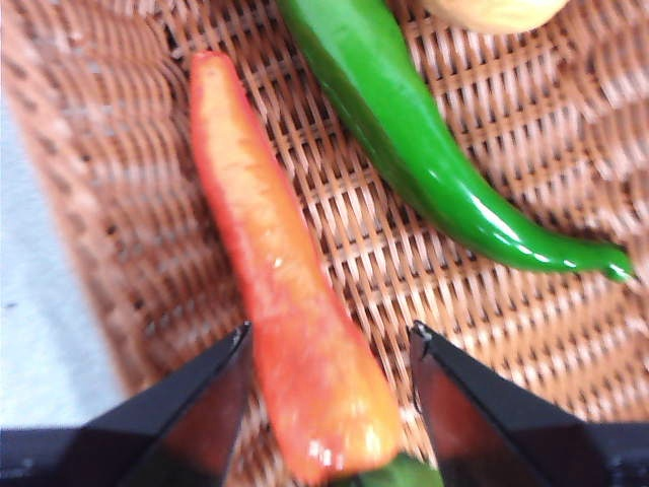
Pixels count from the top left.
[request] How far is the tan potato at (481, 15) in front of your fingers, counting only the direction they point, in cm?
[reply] roughly 4.1 cm
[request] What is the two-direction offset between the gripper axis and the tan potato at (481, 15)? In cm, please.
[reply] 4.5 cm to the right, then 8.7 cm up
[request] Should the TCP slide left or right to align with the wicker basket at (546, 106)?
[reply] right
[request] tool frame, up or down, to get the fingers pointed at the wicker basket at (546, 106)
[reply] up
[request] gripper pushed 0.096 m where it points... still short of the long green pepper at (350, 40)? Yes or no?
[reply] no
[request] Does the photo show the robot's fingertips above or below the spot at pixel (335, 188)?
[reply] below
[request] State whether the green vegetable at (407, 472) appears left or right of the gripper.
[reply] right
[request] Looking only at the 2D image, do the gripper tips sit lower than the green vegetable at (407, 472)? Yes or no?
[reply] no
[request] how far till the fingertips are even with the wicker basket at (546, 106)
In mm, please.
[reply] roughly 63 mm
